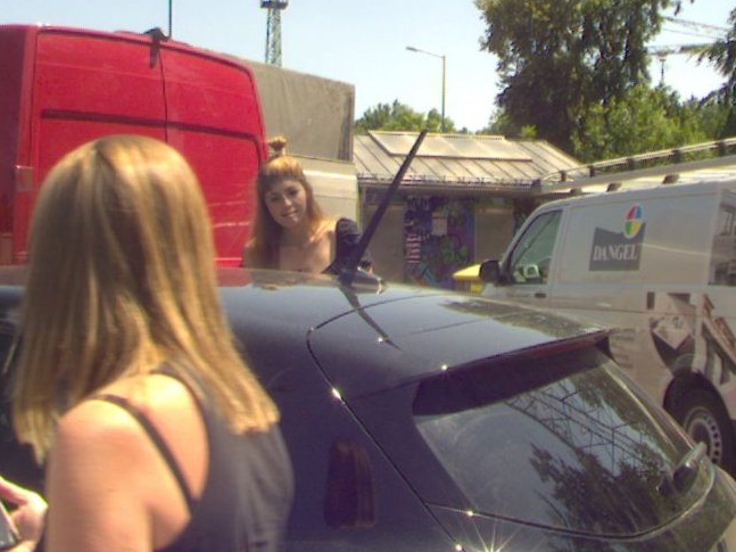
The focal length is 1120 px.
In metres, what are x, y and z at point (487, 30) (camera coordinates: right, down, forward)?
(6.99, -13.79, 64.94)

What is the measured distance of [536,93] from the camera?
2566 inches

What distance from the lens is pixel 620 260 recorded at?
310 inches

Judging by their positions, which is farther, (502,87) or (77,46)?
(502,87)

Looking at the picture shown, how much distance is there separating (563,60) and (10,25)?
6024 centimetres

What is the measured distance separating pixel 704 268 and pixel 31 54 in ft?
13.7

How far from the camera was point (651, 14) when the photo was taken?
62794mm

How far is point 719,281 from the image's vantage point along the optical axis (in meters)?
6.73

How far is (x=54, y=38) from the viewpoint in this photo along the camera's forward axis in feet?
16.6

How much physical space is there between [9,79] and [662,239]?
4.32m

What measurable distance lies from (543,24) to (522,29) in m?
1.17

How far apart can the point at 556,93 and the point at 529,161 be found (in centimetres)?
3417

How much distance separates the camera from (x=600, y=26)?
6292 centimetres

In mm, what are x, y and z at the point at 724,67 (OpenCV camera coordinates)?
(16808, -9459, 52684)

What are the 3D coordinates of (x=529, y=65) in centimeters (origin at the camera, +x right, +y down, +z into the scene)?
(944, -1188, 6511)

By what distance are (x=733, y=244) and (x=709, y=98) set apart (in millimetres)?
51649

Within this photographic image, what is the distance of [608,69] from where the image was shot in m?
61.0

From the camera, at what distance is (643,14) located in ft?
207

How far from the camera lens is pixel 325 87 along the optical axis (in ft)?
30.3
